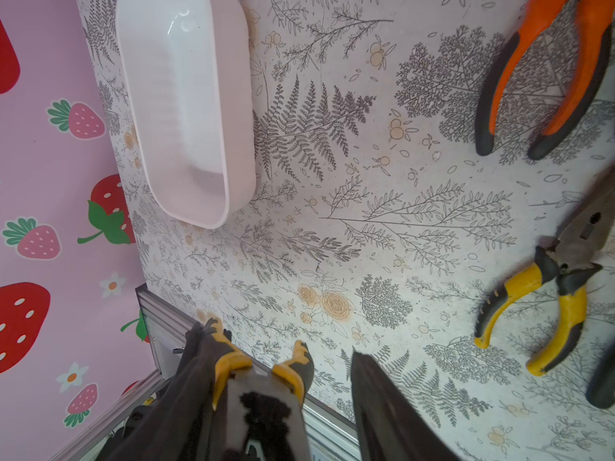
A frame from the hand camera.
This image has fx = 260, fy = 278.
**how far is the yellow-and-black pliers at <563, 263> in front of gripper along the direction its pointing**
9.3 cm.

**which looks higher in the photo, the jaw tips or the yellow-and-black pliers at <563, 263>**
The yellow-and-black pliers at <563, 263>.

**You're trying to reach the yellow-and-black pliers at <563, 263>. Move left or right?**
Right.

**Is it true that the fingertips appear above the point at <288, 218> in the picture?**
No.

